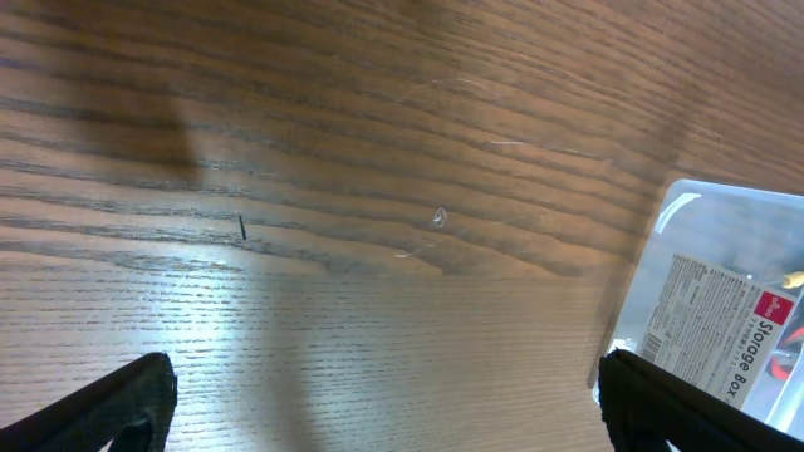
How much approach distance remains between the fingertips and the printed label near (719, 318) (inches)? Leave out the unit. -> 3.8
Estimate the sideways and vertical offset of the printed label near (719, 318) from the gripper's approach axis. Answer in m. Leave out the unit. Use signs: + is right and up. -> (0.164, -0.062)
